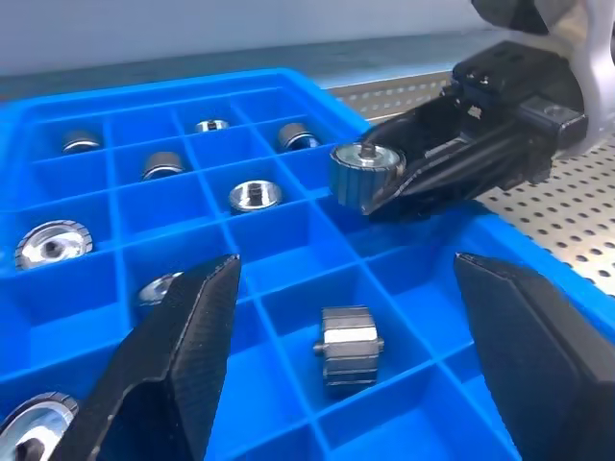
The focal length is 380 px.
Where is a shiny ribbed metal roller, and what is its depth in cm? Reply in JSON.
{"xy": [363, 168], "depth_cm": 17.1}
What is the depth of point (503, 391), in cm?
7.8
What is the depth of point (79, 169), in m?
0.256
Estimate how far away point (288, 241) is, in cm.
22.2
